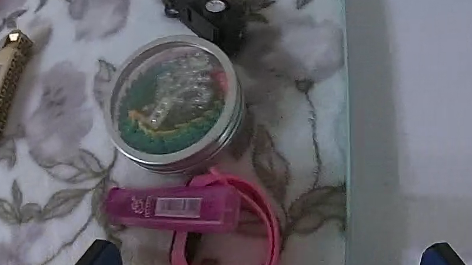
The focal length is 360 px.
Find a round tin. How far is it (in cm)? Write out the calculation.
Pixel: (184, 72)
Edge pixels: (137, 163), (215, 45)
Size in pixels = sqrt((215 - 137)^2 + (163 - 45)^2) = 141 px
Real size: about 6.8 cm
Distance = focal length * real size / size in pixels = 360 * 6.8 / 141 = 17.4 cm
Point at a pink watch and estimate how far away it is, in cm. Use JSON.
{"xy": [184, 244], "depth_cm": 15.9}
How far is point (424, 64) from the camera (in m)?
0.191
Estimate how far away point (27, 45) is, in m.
0.224
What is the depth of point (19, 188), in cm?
19.3
